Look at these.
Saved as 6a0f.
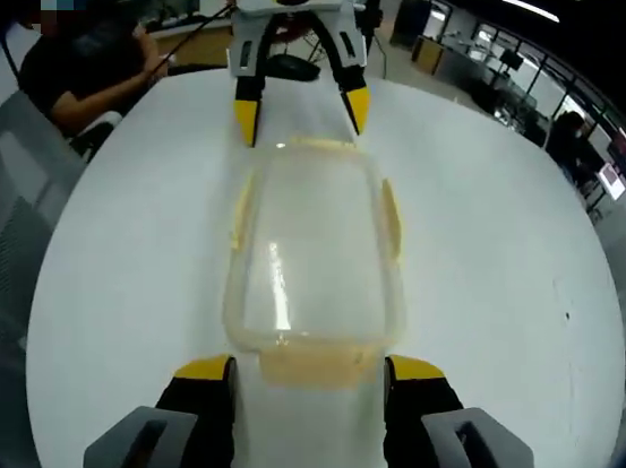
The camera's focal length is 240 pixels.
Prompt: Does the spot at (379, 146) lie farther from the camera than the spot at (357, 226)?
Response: Yes

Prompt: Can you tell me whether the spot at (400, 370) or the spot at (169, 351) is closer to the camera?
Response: The spot at (400, 370)

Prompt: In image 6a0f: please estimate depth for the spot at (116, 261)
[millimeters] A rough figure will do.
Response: 134 mm

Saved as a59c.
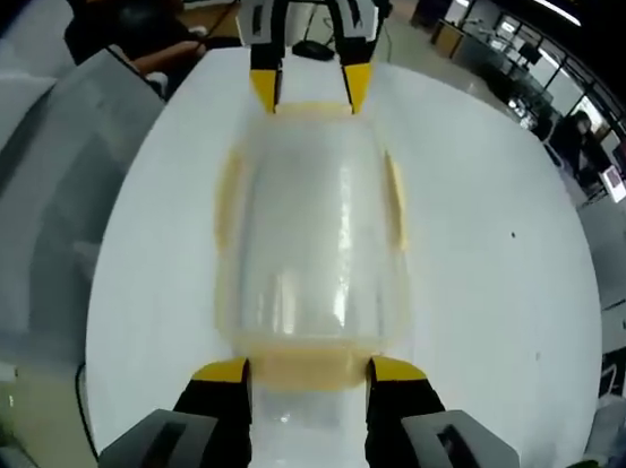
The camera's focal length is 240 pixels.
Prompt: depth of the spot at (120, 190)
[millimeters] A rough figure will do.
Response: 233 mm

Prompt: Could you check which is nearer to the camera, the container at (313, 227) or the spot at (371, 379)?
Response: The spot at (371, 379)

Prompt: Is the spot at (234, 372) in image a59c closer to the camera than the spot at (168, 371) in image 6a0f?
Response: Yes

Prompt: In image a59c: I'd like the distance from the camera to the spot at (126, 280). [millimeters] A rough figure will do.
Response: 190 mm

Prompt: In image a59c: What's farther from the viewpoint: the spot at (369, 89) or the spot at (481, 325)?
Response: The spot at (369, 89)

